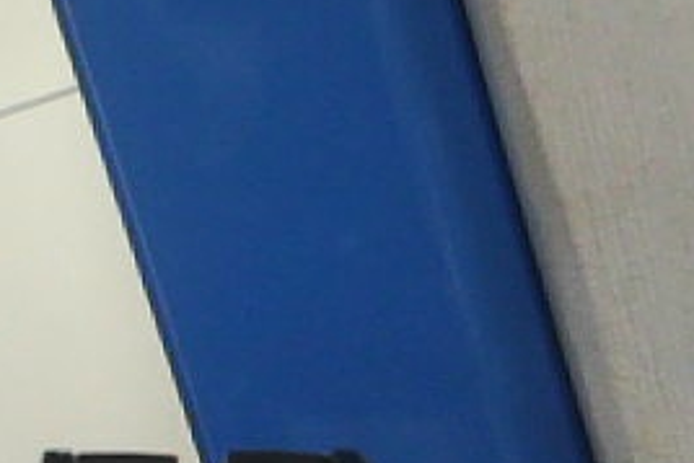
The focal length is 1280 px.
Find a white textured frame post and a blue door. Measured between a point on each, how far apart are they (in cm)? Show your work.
White textured frame post: pixel (615, 148), depth ≈ 17.3 cm
Blue door: pixel (275, 117), depth ≈ 16.9 cm
Offset in the image plane ≈ 4.6 cm
Depth offset = 17.3 - 16.9 = 0.4 cm
Total distance = √(offset in the image plane² + depth offset²) = √(4.6² + 0.4²) = 4.6 cm
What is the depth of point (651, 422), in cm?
21.6
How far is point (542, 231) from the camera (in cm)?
19.3
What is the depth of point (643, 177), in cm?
17.4
